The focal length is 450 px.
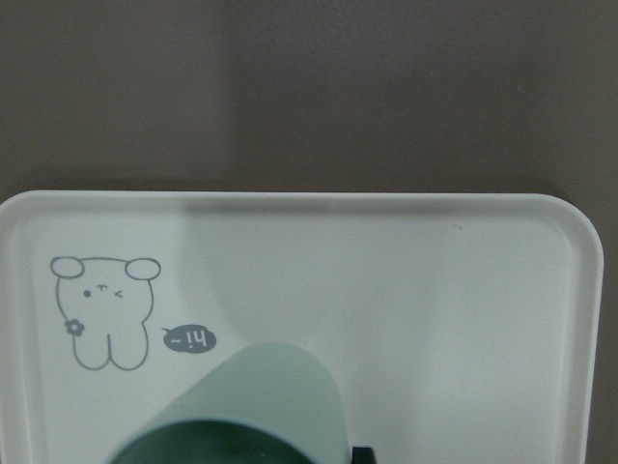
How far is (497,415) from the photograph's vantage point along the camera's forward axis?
0.235 m

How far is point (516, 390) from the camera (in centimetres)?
23.3

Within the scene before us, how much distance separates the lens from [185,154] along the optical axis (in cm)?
22.9

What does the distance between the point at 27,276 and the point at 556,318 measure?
0.279m

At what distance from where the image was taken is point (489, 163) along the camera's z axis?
0.725 ft

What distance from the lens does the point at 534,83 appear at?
8.45 inches

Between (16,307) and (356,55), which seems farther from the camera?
(16,307)

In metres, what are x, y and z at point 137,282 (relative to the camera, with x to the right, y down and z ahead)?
(-0.092, 0.028, 0.238)

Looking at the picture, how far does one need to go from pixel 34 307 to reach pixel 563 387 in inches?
11.22

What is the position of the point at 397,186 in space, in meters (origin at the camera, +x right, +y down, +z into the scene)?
(0.045, -0.022, 0.225)

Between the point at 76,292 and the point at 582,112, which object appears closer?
the point at 582,112

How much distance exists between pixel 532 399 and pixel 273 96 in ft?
0.676

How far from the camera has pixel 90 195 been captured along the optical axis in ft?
0.751

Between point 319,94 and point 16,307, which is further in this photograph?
point 16,307

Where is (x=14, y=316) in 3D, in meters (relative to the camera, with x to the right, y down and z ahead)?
(-0.161, 0.047, 0.242)

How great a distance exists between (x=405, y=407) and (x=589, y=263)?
0.118 metres

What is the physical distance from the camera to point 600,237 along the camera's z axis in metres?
0.223

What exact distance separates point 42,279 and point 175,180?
0.092 m

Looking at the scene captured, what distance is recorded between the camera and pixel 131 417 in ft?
0.811

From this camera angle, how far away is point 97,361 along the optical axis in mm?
245

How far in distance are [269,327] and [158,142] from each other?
112mm
